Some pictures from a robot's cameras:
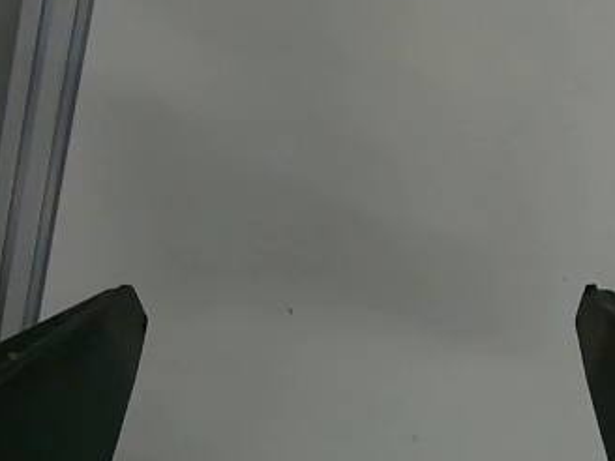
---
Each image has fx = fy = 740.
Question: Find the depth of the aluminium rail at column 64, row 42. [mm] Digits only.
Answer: 314

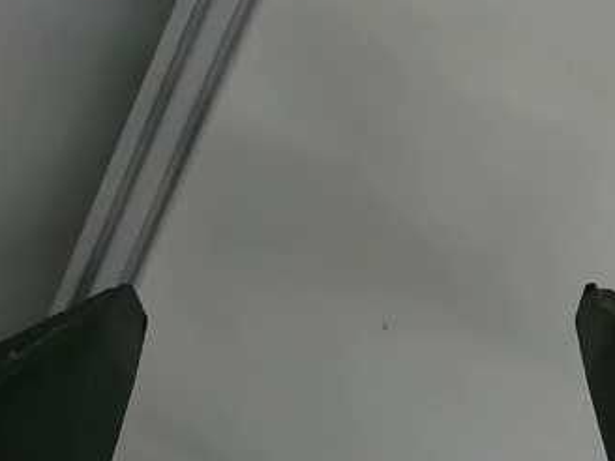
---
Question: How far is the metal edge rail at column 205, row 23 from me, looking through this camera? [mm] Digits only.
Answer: 339

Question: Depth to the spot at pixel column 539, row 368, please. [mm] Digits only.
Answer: 274

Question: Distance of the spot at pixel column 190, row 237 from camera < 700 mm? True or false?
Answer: True

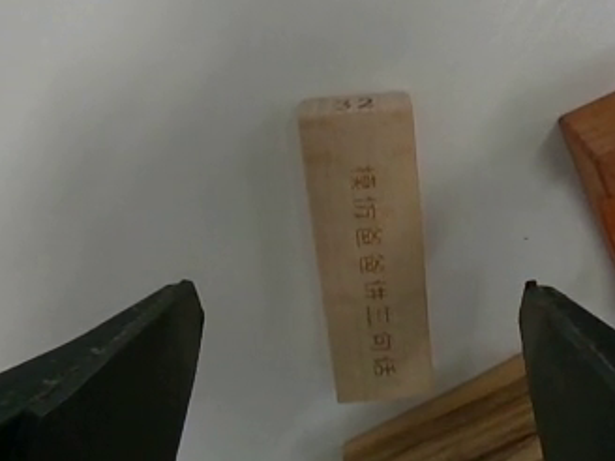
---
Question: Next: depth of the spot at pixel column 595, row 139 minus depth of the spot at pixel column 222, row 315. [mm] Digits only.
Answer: -47

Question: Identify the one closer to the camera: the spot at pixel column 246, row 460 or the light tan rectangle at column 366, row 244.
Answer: light tan rectangle at column 366, row 244

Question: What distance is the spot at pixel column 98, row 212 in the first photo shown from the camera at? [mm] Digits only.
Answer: 316

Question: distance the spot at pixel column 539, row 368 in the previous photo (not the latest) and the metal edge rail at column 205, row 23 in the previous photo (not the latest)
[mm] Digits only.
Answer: 210

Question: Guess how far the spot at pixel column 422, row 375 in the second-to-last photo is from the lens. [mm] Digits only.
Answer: 294

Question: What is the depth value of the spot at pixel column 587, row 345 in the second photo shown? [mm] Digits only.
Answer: 137

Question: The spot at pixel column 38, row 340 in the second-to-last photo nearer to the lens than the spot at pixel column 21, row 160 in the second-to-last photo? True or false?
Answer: True

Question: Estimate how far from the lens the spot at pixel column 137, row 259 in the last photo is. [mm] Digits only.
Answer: 187

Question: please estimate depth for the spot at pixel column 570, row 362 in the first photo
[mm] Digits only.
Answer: 260

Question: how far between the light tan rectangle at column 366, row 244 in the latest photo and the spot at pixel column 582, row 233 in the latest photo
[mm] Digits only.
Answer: 56

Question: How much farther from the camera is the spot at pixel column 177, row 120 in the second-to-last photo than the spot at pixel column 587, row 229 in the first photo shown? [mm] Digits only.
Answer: 99

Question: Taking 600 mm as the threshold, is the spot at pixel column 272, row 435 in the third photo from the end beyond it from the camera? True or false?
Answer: False

